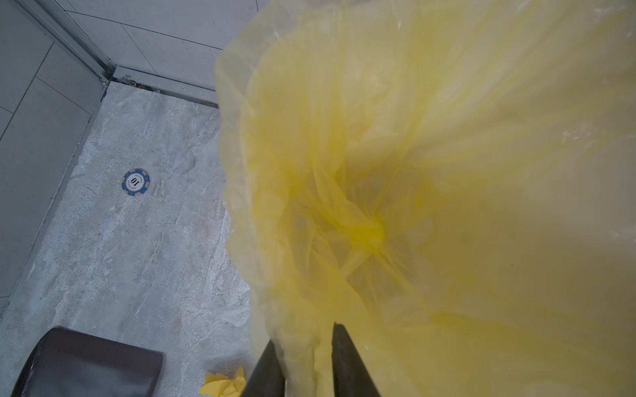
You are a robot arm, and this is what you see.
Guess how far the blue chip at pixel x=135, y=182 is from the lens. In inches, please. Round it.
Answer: 14 inches
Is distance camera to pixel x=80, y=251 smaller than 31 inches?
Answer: Yes
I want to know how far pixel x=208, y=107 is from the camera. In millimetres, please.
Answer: 374 millimetres
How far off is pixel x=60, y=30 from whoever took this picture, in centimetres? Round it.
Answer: 32 centimetres
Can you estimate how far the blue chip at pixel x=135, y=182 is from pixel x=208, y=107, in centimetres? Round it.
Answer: 16 centimetres
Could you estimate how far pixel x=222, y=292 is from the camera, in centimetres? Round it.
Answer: 32 centimetres
